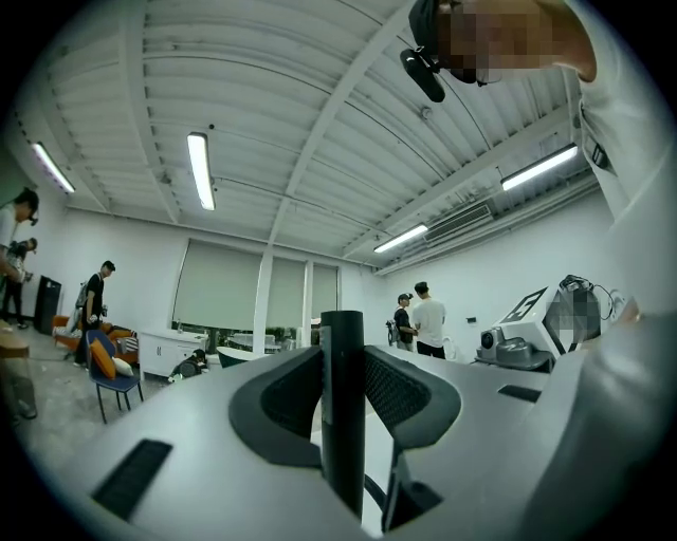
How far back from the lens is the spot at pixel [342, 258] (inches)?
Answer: Approximately 145.1 inches
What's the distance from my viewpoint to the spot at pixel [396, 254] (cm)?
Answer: Approximately 383.7 centimetres
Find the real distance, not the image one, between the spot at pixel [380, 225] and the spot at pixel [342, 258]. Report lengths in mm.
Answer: Approximately 1272 millimetres
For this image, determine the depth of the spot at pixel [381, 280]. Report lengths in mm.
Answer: Approximately 4518 millimetres
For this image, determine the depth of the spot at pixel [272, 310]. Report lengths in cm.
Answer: Approximately 291.2 centimetres
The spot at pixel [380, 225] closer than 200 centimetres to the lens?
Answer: No
